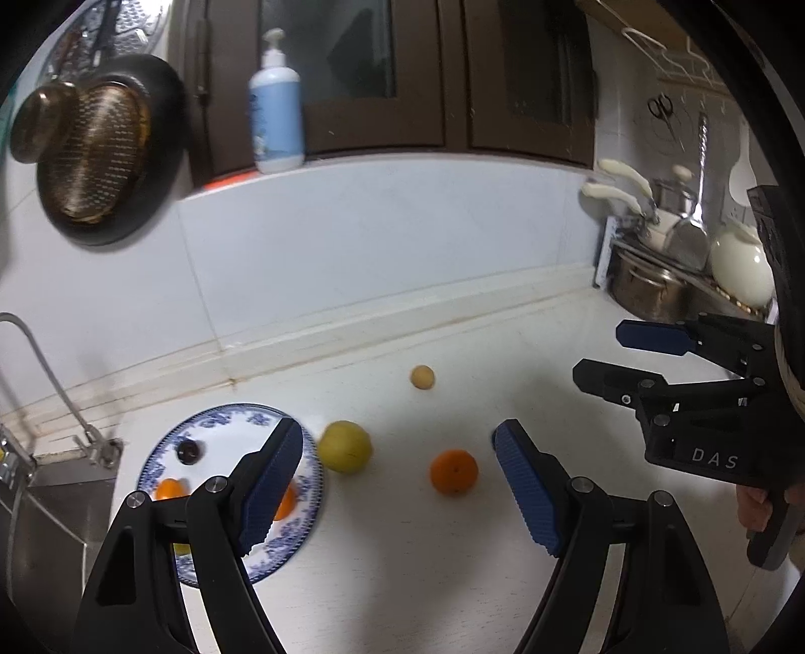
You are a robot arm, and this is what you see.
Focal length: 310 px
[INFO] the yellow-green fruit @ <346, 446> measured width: 4.7 centimetres
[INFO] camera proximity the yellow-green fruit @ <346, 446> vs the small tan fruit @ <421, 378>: the yellow-green fruit
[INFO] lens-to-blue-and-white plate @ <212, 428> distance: 29.8 centimetres
